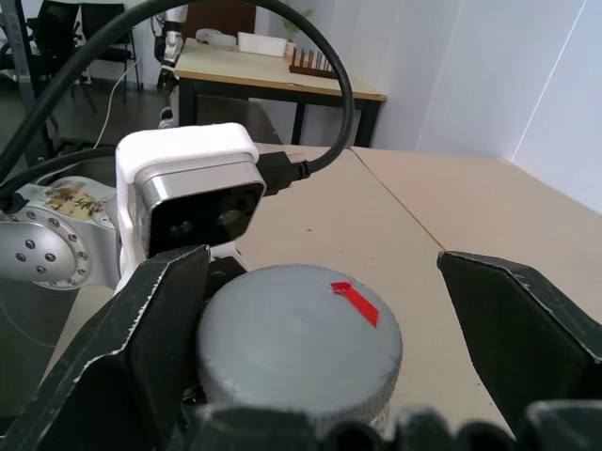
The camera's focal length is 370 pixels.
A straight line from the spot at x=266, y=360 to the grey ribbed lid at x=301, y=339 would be 0.3 in long.
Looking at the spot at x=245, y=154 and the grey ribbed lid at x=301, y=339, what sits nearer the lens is the grey ribbed lid at x=301, y=339.
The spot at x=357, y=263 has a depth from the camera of 16.0 in.
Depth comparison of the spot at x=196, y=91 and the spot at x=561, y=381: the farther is the spot at x=196, y=91.
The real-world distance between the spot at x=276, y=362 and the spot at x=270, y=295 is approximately 0.7 in.
